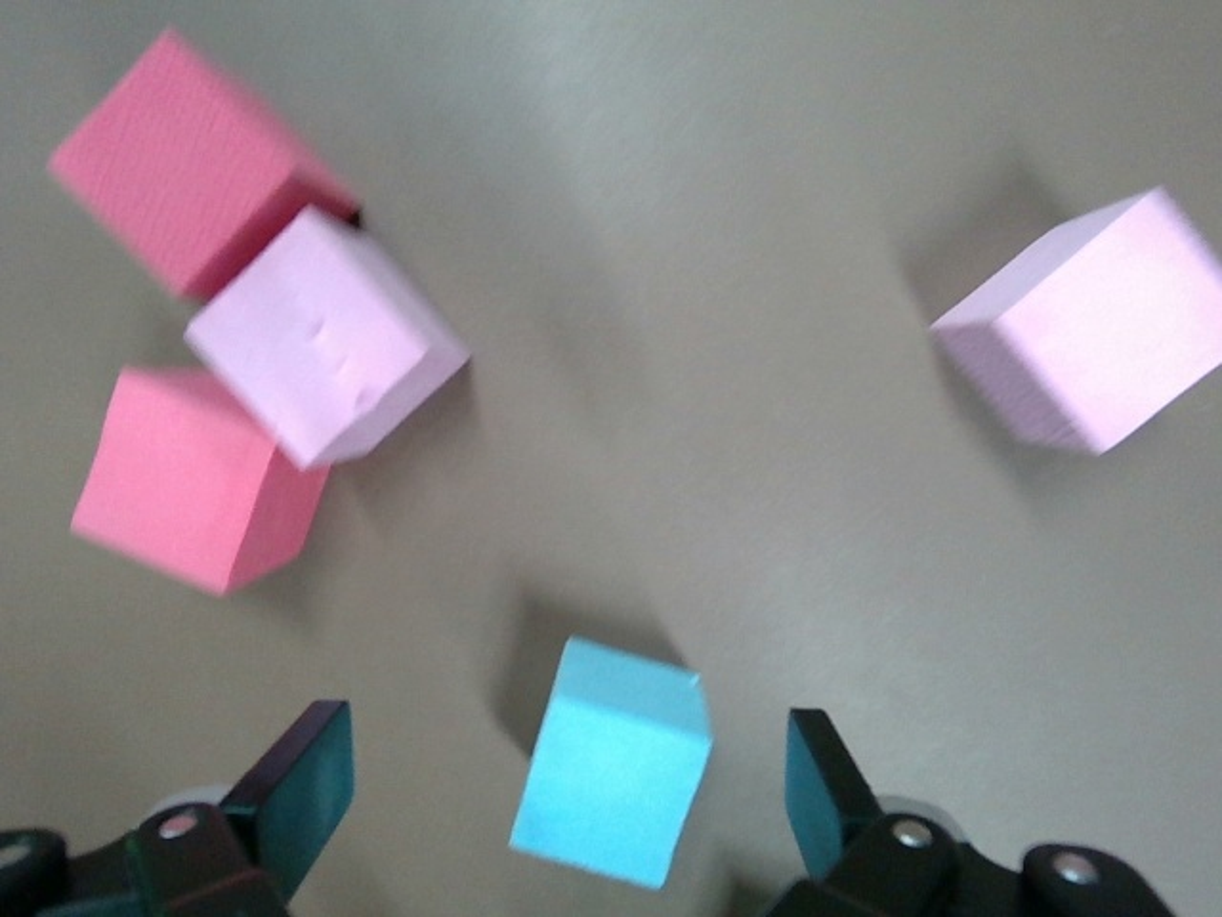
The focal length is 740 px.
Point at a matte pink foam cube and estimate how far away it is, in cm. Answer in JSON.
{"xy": [1096, 325], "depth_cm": 23.9}
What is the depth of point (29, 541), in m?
0.321
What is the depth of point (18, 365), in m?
0.313
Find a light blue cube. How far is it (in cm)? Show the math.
Pixel: (625, 734)
Endpoints: (587, 868), (648, 659)
Size in the image = sqrt((648 - 587)**2 + (868 - 659)**2) = 218 px
Real size ~ 8.2 cm
Depth = focal length * real size / size in the image = 740 * 8.2 / 218 = 27.8 cm
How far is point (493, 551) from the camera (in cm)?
31.6
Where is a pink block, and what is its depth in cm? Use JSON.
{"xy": [184, 163], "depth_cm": 24.2}
